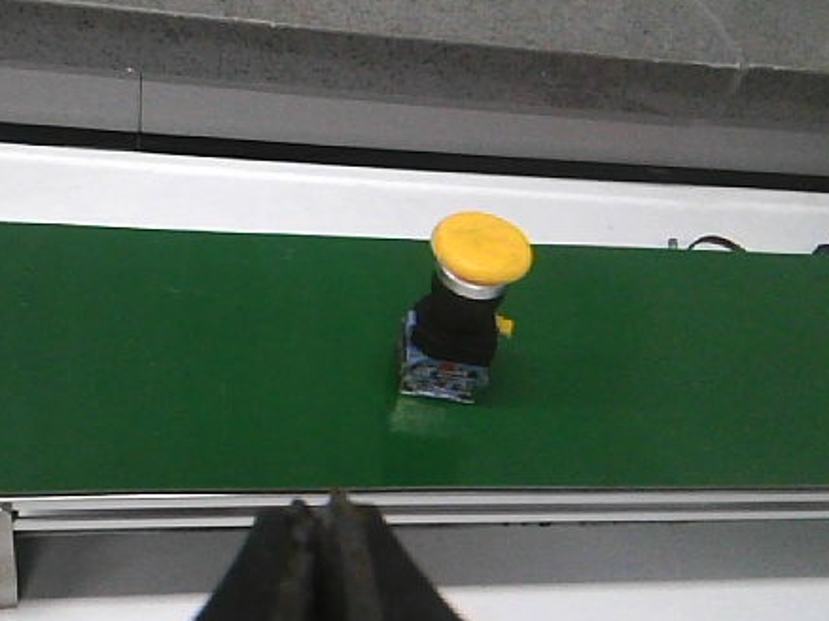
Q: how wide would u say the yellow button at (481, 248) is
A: Around 3.6 cm, I'd say.
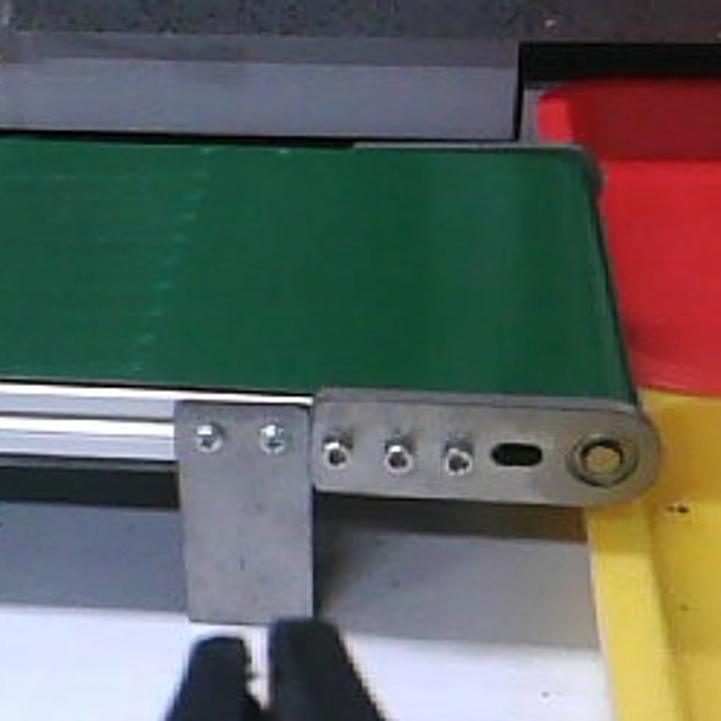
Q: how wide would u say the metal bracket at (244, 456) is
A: Around 3.2 cm, I'd say.
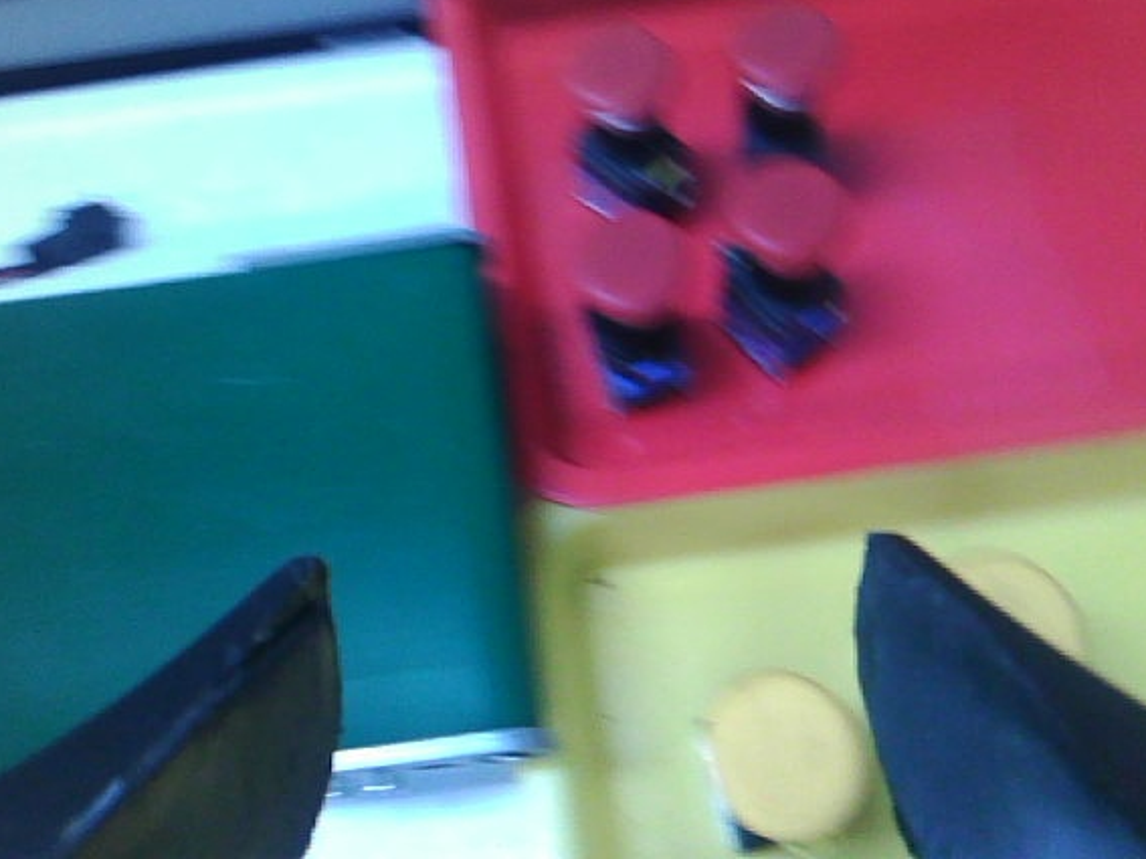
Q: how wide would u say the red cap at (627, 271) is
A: Around 3.1 cm, I'd say.
